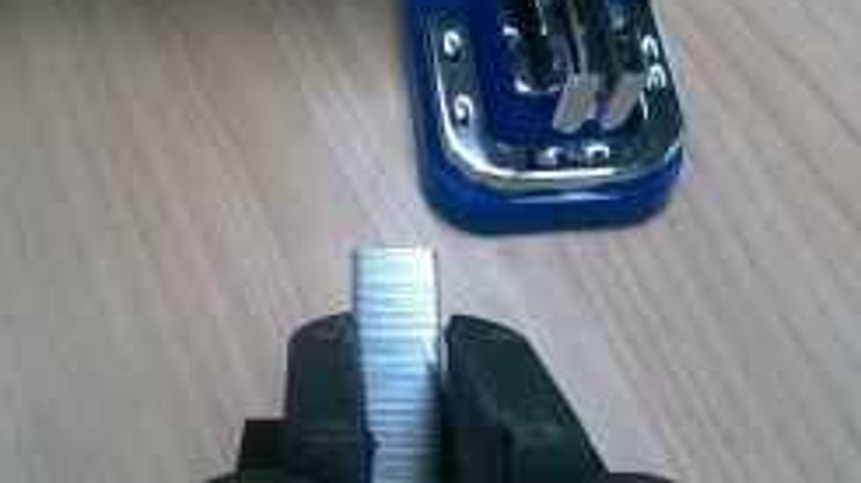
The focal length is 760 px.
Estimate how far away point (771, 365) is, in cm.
16.1
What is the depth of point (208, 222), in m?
0.171
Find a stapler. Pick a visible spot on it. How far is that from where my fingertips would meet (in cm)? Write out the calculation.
Where the fingertips would meet: pixel (401, 400), depth ≈ 11.2 cm
Stapler: pixel (537, 50), depth ≈ 15.6 cm
Forward = object depth − fingertip depth = 15.6 − 11.2 = 4.4 cm
Right of the fingertips ≈ 3.2 cm
Down from the fingertips ≈ -6.9 cm
Straight-line distance = √(forward² + right² + down²) = √(4.4² + 3.2² + (-6.9)²) = 8.8 cm
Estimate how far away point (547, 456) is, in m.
0.073
